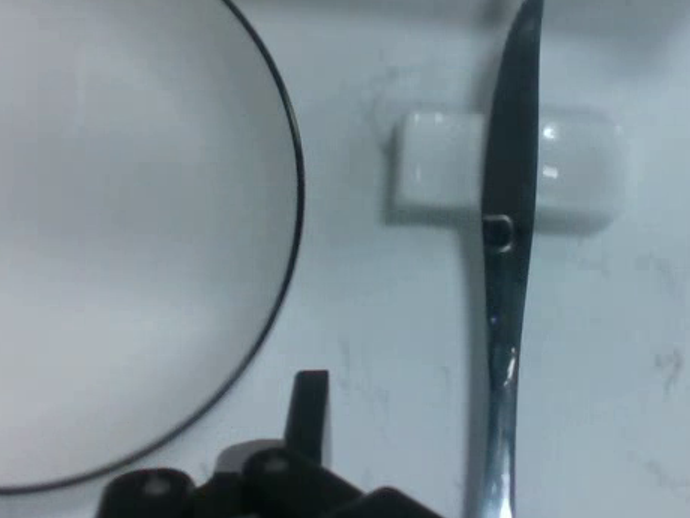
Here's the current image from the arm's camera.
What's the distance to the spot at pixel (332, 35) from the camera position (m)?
The spot at pixel (332, 35) sits about 0.31 metres away.
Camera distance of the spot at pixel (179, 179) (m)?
Approximately 0.30 metres.
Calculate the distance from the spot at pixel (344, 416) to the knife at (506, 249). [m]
approx 0.08 metres
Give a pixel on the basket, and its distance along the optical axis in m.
No basket in view, so I can't say.
